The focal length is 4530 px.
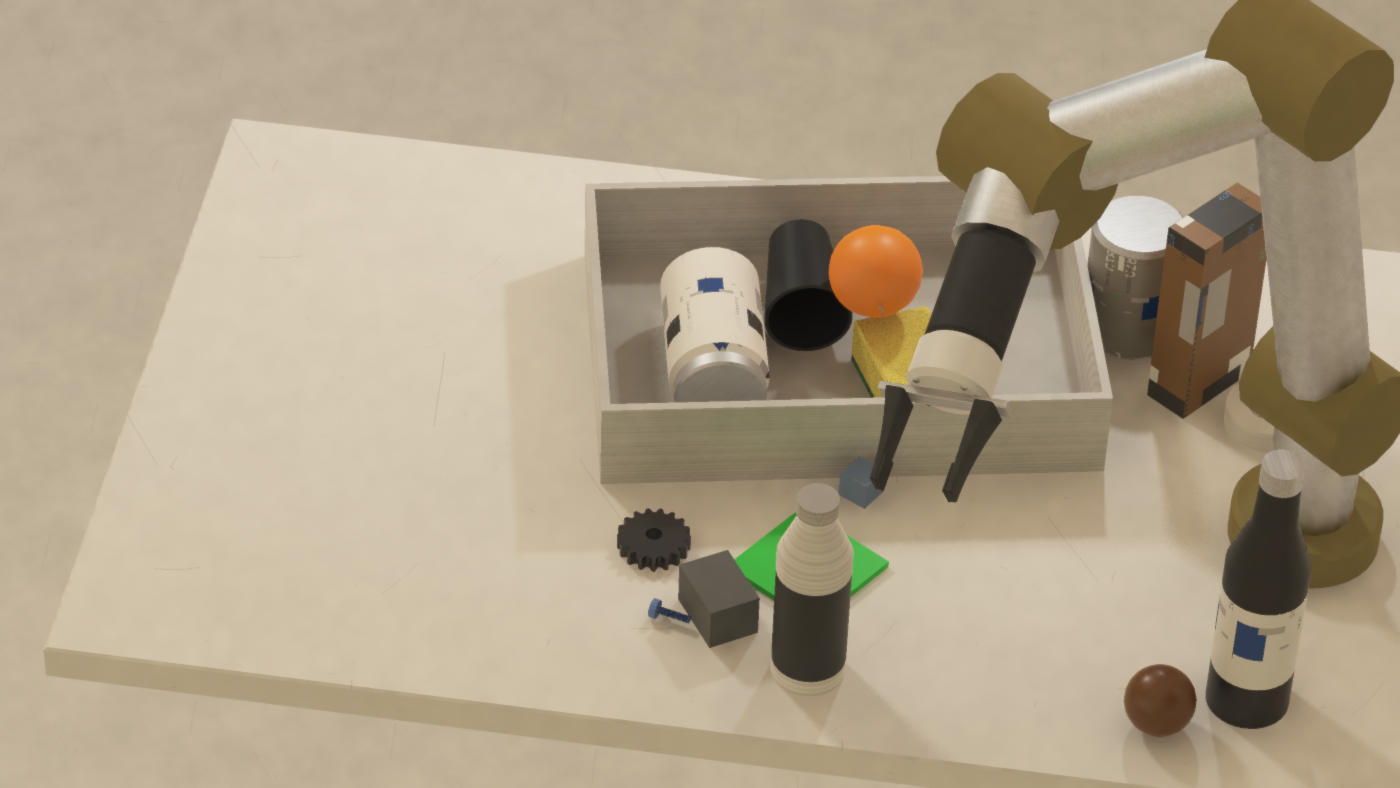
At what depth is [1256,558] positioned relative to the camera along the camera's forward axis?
10.248 feet

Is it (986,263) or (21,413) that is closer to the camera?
(986,263)

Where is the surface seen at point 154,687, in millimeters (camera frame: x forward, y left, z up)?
(3261, 392, -211)

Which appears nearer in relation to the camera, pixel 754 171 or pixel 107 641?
pixel 107 641

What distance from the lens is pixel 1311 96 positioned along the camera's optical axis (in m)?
2.940

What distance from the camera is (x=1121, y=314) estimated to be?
3474 mm

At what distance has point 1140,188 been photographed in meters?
4.829

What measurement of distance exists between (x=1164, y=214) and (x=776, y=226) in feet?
1.019

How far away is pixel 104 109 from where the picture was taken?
192.16 inches

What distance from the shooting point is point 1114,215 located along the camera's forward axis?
136.39 inches

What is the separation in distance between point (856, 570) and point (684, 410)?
0.570 ft

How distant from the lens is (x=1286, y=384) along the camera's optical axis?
10.608 feet

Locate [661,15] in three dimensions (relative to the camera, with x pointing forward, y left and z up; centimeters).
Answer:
(502.7, 4.3, 42.0)

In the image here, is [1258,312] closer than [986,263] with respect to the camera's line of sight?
No

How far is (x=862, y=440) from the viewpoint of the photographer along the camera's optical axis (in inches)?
132.96

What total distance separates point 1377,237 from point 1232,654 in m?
1.671

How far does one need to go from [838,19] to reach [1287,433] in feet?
6.059
